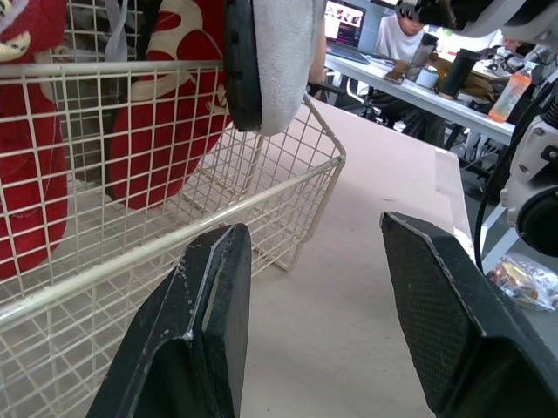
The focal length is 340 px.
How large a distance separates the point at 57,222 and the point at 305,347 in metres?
0.167

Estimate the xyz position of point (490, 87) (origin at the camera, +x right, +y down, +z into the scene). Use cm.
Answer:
(79.8, -45.9, 130.1)

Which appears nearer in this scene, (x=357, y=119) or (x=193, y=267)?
(x=193, y=267)

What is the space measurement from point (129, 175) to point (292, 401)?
6.29 inches

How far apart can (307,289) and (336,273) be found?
1.53 inches

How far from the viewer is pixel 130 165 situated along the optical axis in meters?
0.187

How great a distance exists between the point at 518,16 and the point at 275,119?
17.0cm

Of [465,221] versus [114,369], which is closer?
[114,369]

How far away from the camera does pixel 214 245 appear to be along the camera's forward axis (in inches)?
3.02

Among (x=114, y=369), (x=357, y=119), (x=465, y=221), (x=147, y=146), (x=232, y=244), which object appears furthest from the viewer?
(x=357, y=119)

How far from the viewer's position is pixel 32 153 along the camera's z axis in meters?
0.138

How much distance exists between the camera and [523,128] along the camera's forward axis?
0.829ft

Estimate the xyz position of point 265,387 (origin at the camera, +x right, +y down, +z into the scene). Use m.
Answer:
(-0.010, 0.107, 0.203)

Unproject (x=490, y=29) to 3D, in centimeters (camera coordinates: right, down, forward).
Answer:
(12.6, -10.8, 20.6)

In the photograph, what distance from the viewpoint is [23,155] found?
13.5cm

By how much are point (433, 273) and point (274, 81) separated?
0.110m

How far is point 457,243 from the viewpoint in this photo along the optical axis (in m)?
0.072

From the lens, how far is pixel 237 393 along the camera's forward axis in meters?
0.069

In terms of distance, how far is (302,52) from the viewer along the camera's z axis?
148mm

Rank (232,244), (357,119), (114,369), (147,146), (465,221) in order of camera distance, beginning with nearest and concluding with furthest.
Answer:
(114,369), (232,244), (147,146), (465,221), (357,119)

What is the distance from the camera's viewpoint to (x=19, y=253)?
15.4 centimetres

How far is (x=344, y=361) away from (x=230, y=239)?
0.613 feet

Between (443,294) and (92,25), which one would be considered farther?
(92,25)
